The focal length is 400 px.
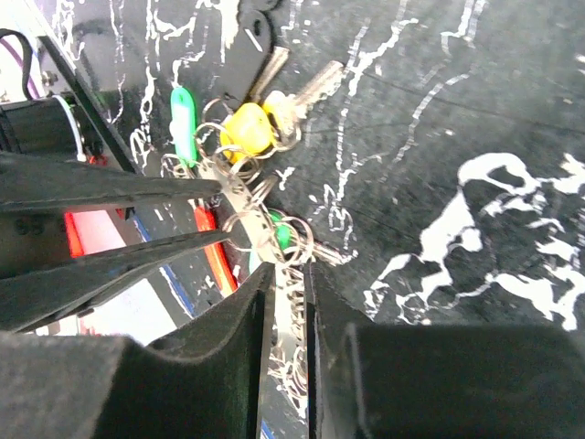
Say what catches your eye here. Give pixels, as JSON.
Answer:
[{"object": "band", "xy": [239, 197]}]

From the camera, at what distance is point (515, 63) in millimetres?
103

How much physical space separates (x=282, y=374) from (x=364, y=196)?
154 millimetres

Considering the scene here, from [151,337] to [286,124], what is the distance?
0.39 m

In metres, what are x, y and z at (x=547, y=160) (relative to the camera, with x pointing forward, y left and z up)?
(0.105, -0.069, 0.016)

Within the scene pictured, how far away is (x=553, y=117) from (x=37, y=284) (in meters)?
0.16

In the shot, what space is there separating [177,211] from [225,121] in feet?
0.36

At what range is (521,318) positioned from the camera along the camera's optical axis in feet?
0.41

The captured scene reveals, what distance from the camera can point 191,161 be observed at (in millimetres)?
246

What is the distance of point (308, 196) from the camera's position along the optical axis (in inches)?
7.20

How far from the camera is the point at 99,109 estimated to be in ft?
1.18

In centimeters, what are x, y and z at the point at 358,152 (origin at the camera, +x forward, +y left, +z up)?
(15.3, -2.6, 2.6)

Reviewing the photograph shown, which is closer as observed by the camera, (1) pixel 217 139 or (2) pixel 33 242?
(2) pixel 33 242

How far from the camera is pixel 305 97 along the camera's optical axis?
0.536ft

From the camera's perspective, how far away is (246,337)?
0.08 meters

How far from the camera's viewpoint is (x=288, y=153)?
0.601ft

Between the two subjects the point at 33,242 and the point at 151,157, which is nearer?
the point at 33,242
